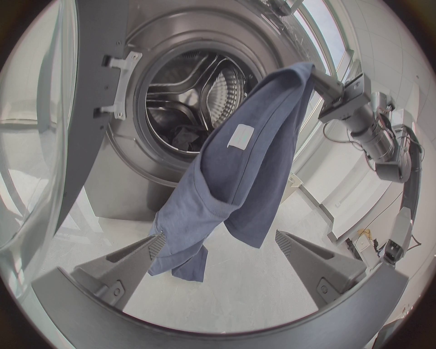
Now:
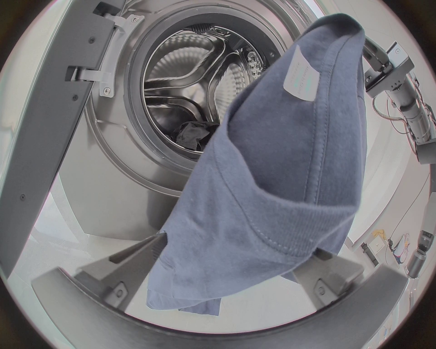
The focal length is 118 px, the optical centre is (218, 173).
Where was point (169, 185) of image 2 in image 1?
[164, 177]
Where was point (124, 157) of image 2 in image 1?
[133, 158]
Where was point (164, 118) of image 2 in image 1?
[163, 119]
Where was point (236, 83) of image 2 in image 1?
[229, 89]
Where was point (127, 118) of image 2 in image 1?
[136, 132]
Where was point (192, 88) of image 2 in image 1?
[187, 93]
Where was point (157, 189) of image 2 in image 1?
[156, 180]
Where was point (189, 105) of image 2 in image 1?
[184, 108]
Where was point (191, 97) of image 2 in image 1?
[186, 101]
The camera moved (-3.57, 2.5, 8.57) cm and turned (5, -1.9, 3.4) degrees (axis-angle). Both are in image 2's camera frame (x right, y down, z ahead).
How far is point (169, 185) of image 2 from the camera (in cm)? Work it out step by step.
In image 1: (164, 177)
Lens distortion: small
Corrected for the turn = (164, 177) rotated by (-5, 1.9, -3.4) degrees = (169, 190)
Parallax in y = 190 - 185 = 5 px, too small to triangulate
Estimated depth ~ 23.8 cm
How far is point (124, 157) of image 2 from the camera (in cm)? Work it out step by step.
In image 1: (133, 158)
Lens distortion: too large to triangulate
Estimated depth ~ 17.2 cm
